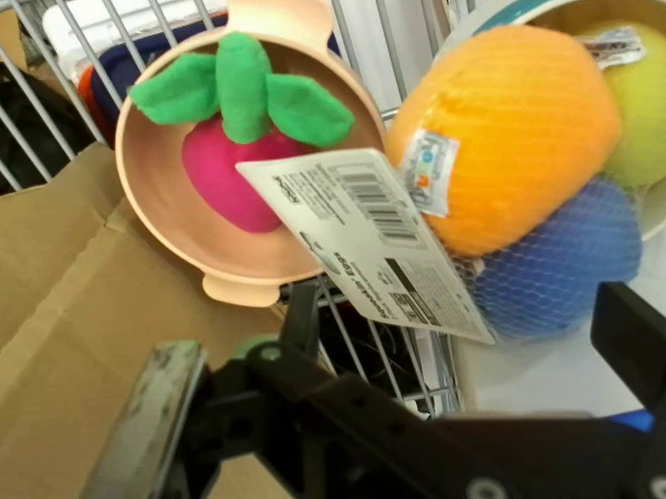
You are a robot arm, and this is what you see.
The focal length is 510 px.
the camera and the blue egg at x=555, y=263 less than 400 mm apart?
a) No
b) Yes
b) Yes
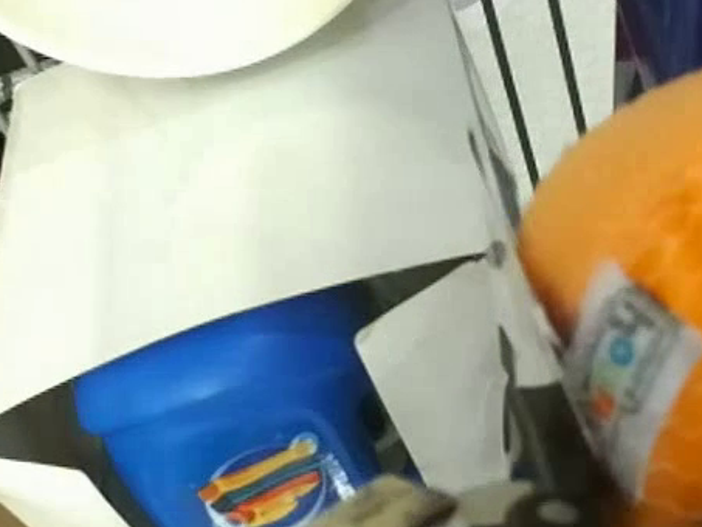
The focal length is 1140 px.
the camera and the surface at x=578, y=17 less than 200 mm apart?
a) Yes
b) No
b) No
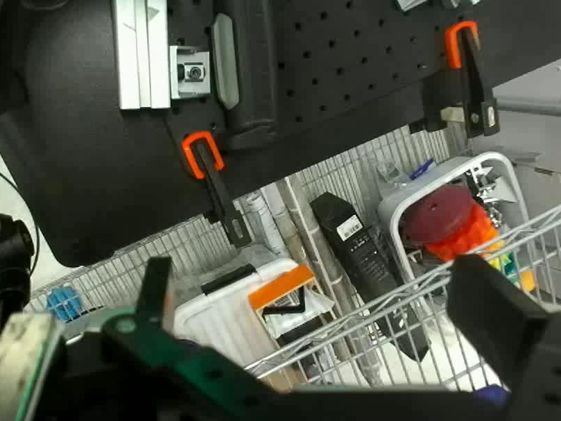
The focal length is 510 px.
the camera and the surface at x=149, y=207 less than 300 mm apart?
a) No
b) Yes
a) No
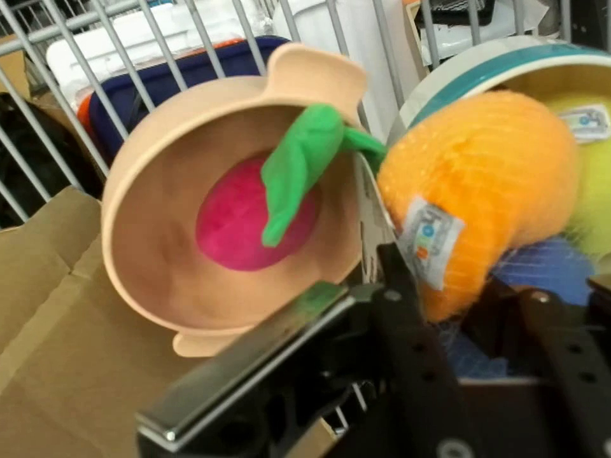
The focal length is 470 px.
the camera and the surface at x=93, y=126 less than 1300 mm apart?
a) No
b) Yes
b) Yes
